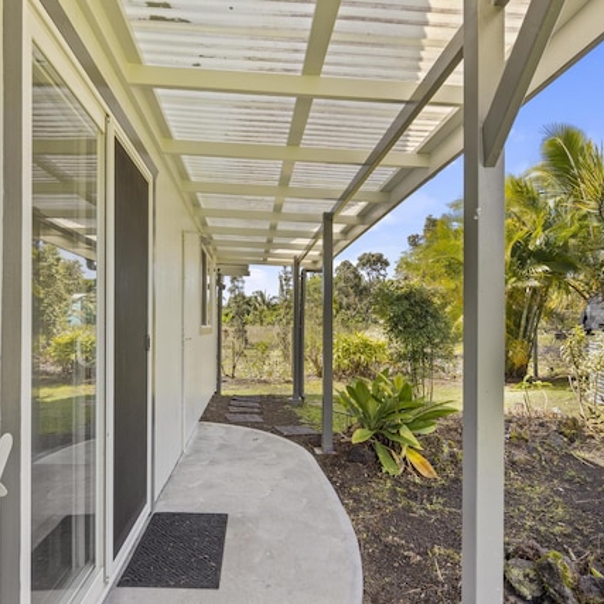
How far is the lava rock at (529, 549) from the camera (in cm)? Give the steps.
Edges: (507, 545), (545, 553)
Real size ≈ 22.1 cm
Size in the image = √((545 − 507)² + (553 − 545)²) = 39 px
Focal length ≈ 430 px
Depth = focal length × real size ÷ size in the image = 430 × 22.1 ÷ 39 = 243.7 cm
